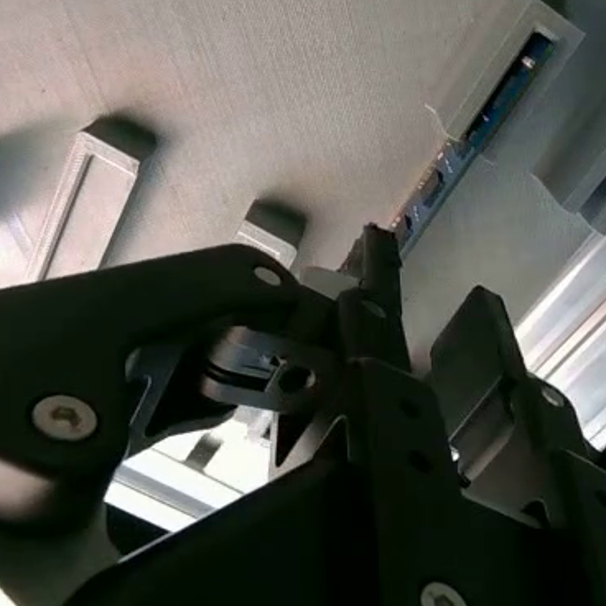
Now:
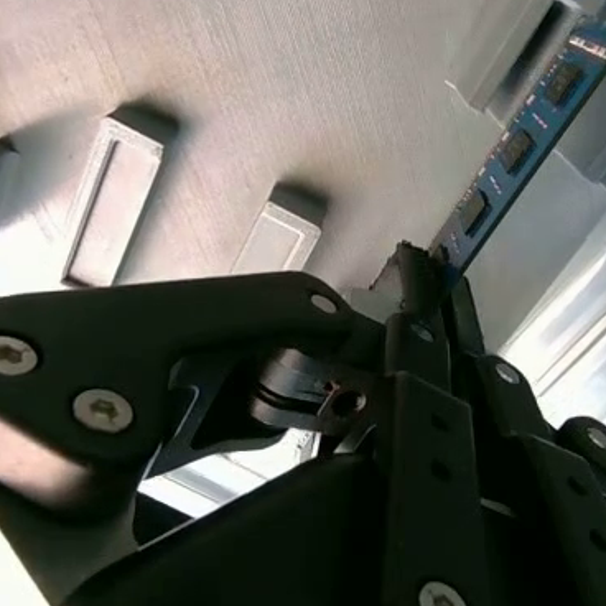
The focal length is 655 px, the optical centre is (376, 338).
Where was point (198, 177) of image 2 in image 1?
[175, 192]
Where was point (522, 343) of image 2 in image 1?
hidden
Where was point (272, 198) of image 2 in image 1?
[249, 217]
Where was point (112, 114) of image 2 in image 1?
[88, 128]
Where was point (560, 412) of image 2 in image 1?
hidden
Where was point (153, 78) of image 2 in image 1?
[132, 93]
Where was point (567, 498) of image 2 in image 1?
on the gripper
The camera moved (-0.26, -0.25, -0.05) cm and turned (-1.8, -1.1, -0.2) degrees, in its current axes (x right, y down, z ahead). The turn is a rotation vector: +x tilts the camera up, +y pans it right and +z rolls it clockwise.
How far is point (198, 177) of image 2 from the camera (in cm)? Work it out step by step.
Same point in image 1: (175, 192)
Lens distortion: small
Corrected for the turn = (175, 192) rotated by (1.8, 1.1, 0.2) degrees = (188, 170)
Parallax in x = 188 − 198 = -10 px
Pixels from centre = 188 − 376 = -188 px
Depth = (focal length × move right − pixels from centre × move ahead) ÷ parallax = (655 × (-0.26) − (-188) × (-0.05)) ÷ (-10) = (-170.3 − 9.4) ÷ (-10) = -179.7 ÷ (-10) = 18.0 cm
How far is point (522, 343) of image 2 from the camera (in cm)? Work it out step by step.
Same point in image 1: hidden, so can't triangulate
Depth ≈ 22.1 cm
